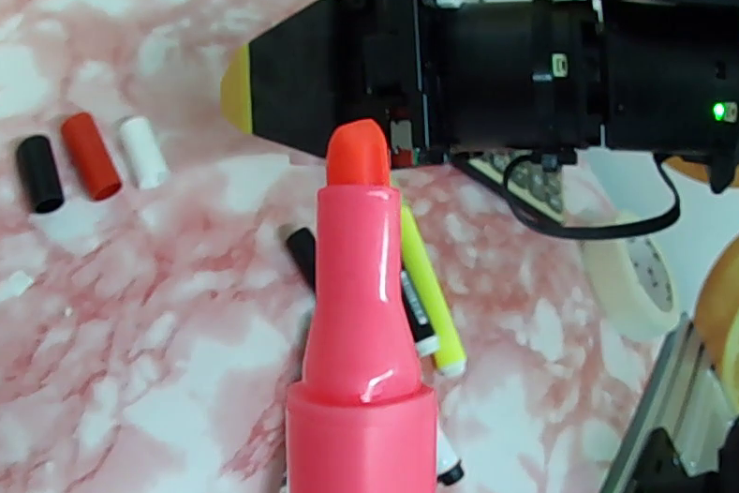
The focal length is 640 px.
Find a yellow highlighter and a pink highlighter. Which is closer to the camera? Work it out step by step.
Yellow highlighter: pixel (450, 359), depth ≈ 33.5 cm
Pink highlighter: pixel (362, 409), depth ≈ 5.4 cm
Compare the depths: 5.4 < 33.5
Answer: pink highlighter
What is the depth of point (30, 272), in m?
0.221
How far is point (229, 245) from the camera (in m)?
0.289
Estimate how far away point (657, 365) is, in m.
0.538
